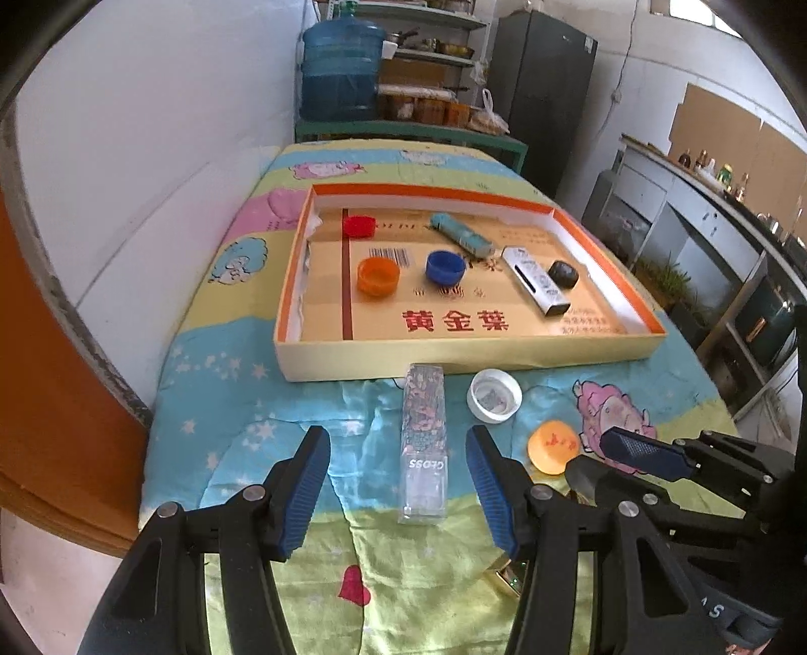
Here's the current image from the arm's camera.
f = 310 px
Measure the straight-line distance from the blue cap located at column 445, row 267 to the teal box located at column 462, row 235. -> ~59 millimeters.
Check whether the width of the white cap located at column 495, row 394 is under 18 millimeters. -> No.
Camera distance of the blue cap located at column 445, row 267? -> ~231 millimeters.
